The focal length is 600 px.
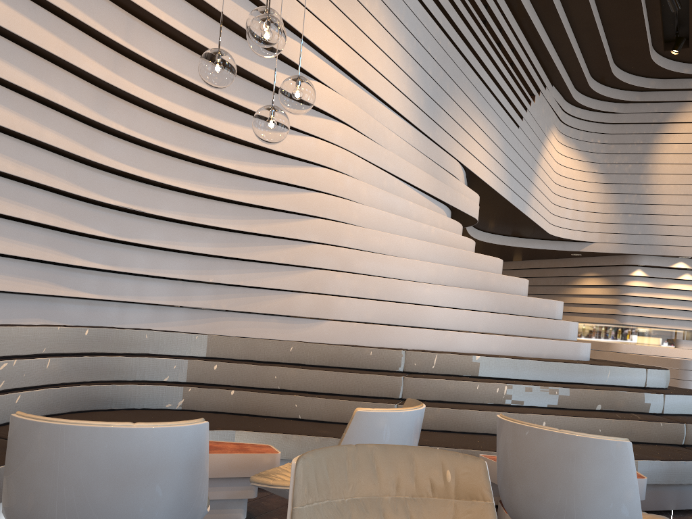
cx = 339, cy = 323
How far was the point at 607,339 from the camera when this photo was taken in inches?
473

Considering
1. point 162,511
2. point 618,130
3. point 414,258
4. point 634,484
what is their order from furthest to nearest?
1. point 618,130
2. point 414,258
3. point 634,484
4. point 162,511

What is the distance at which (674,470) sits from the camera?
3.89 m

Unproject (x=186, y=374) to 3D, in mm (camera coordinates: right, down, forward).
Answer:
(-1044, 343, 4085)

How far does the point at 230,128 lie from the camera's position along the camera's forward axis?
3.68 m

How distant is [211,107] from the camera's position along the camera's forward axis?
3.56 metres

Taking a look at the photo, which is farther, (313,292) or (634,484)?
(313,292)

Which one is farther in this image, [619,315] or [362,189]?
[619,315]

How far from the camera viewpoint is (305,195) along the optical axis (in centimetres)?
417

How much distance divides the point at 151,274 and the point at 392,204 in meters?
2.09

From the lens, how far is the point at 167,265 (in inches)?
153

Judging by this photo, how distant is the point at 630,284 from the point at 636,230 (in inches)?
40.9

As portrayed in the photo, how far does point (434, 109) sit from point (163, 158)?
10.2 ft

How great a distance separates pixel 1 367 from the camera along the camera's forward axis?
3.09 m

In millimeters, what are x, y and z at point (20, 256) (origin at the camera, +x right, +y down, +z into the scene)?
(-1600, -339, 2994)

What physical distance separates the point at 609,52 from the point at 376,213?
725cm

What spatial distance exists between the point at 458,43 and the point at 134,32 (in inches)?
160

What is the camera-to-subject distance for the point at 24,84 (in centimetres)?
262

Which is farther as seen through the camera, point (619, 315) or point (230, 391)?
point (619, 315)

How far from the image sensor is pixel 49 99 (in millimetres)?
2752

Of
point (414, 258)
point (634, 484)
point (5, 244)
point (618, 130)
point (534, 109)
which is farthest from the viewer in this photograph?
point (618, 130)

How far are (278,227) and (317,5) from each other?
146 centimetres

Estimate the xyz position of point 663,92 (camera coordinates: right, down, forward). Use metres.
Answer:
(5.70, -4.06, 10.48)
